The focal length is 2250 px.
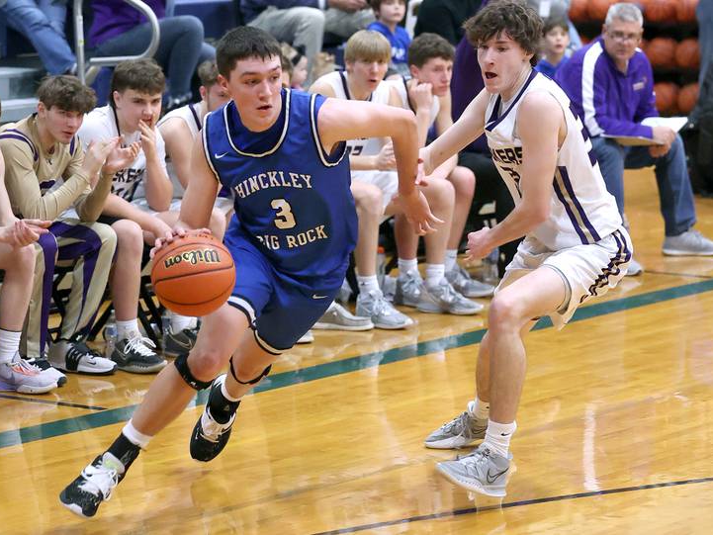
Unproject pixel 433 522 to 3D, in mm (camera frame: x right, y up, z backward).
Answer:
(245, -810, -7132)

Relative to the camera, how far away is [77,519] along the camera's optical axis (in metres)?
7.29

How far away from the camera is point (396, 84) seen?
1319 centimetres

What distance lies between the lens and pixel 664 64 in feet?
72.4

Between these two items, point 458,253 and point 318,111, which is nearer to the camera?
point 318,111

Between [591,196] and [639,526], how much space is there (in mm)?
1494

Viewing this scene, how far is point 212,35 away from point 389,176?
4.29 meters

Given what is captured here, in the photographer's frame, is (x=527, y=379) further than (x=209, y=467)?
Yes

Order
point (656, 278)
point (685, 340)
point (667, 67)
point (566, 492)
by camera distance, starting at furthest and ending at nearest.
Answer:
point (667, 67) → point (656, 278) → point (685, 340) → point (566, 492)

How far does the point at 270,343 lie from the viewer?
8.04m

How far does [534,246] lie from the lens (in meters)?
8.30

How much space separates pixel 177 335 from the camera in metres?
11.4

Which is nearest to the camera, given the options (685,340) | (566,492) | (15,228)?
(566,492)

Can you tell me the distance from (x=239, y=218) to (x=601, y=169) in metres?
7.02

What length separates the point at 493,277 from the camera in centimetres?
1421

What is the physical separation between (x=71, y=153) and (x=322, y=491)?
12.0 feet

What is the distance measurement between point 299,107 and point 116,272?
3484mm

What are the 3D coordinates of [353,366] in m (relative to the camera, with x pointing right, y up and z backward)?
(-0.01, -0.48, -10.84)

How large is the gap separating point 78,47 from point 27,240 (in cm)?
368

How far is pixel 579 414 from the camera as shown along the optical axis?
918cm

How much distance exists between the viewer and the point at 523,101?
768cm

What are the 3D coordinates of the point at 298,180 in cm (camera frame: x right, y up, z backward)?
(-20, 30, -764)
